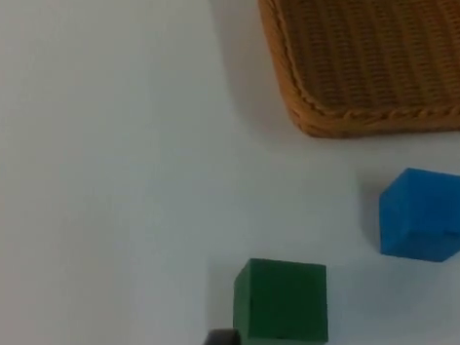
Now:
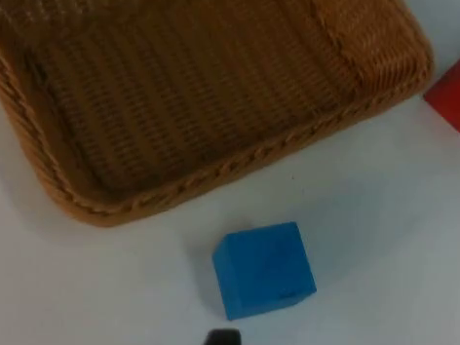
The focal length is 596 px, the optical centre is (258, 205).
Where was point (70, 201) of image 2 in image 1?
[299, 95]
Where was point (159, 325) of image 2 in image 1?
[324, 233]
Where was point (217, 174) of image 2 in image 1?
[415, 116]
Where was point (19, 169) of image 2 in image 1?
[243, 80]
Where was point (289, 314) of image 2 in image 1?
[436, 265]
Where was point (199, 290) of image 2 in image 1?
[363, 219]
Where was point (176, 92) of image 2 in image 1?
[381, 59]
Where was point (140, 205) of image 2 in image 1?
[351, 116]
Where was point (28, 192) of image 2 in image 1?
[247, 99]
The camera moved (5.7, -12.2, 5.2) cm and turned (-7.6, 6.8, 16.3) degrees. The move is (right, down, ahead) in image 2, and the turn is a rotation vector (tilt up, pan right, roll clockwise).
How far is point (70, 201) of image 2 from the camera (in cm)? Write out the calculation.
Same point in image 1: (299, 95)
Lens distortion: small
Without the rotation = (299, 95) rotated by (7.6, -6.8, -16.3) degrees = (184, 14)
Parallax in y = 14 - 201 = -187 px
Pixels from centre = 14 - 205 = -191 px
Depth = (focal length · move down - pixels from centre · move ahead) / parallax = (596 · (-12.2) - (-191) · 5.2) / (-187) = (-7271.2 - (-993.2)) / (-187) = -6278 / (-187) = 33.6 cm
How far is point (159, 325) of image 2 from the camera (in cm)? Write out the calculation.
Same point in image 1: (324, 233)
Lens distortion: small
Without the rotation = (324, 233) rotated by (7.6, -6.8, -16.3) degrees = (248, 145)
Parallax in y = 145 - 325 = -180 px
Pixels from centre = 145 - 205 = -60 px
Depth = (focal length · move down - pixels from centre · move ahead) / parallax = (596 · (-12.2) - (-60) · 5.2) / (-180) = (-7271.2 - (-312)) / (-180) = -6959.2 / (-180) = 38.7 cm
